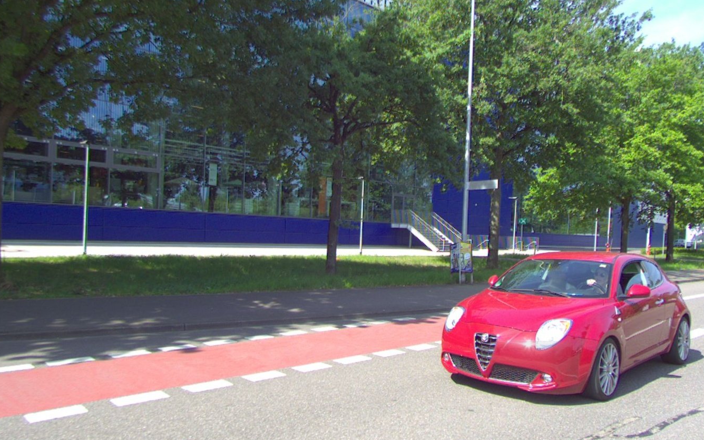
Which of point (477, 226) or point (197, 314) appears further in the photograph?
point (477, 226)

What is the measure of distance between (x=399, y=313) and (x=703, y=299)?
32.0ft

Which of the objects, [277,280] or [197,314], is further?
[277,280]

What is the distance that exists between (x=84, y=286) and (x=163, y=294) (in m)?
2.09

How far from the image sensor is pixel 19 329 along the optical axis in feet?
24.9

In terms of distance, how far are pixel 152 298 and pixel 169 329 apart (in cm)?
253

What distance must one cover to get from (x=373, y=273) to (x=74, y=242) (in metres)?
15.6

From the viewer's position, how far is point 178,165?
4357 centimetres

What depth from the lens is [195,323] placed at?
875 centimetres

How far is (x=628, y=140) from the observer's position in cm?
3212

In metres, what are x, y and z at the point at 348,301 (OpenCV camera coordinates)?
(-0.10, 1.78, 11.78)

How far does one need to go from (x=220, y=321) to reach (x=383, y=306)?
12.6 feet

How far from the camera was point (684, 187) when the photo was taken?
1437 inches

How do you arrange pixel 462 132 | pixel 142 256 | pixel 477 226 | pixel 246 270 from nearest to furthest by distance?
pixel 246 270 < pixel 142 256 < pixel 462 132 < pixel 477 226

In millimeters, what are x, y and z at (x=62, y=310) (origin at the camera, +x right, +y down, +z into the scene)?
(-5283, 1577, 9153)

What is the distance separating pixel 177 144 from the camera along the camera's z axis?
3824 cm

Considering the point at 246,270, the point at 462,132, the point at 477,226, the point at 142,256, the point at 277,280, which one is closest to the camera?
the point at 277,280

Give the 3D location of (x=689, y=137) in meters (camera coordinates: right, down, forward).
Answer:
(21.74, -5.10, 35.65)

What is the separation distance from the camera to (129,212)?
2659 centimetres

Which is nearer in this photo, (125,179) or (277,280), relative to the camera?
(277,280)

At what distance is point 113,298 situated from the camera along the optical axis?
34.6ft

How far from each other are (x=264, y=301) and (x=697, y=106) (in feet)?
97.0

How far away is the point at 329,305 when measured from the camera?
11.1m
